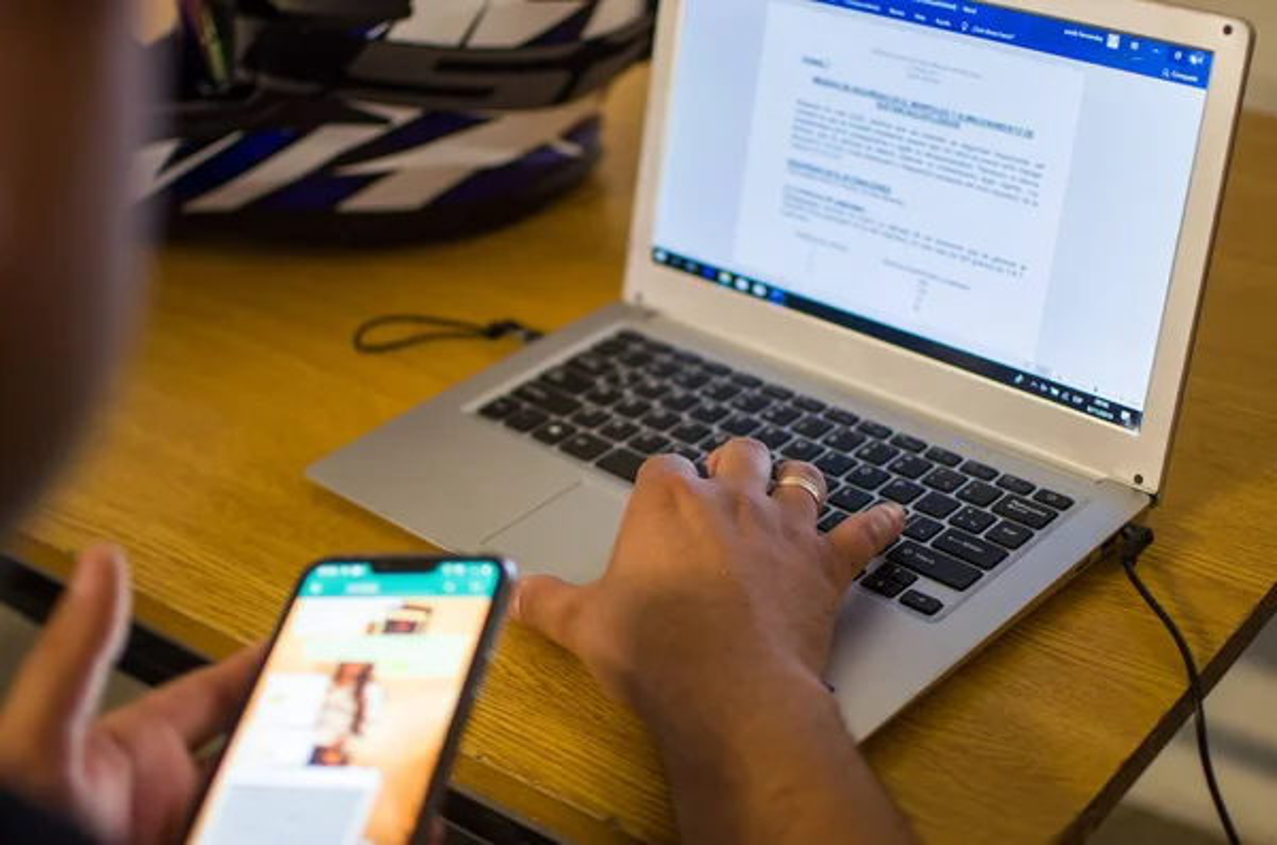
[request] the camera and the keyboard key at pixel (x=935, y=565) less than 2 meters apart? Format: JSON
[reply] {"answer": true}
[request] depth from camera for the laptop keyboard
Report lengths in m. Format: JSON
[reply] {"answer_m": 1.17}
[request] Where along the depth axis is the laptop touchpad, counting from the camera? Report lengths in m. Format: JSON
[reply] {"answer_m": 1.11}
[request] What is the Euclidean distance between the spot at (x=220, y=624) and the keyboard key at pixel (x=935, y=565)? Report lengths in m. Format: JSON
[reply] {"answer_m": 0.30}
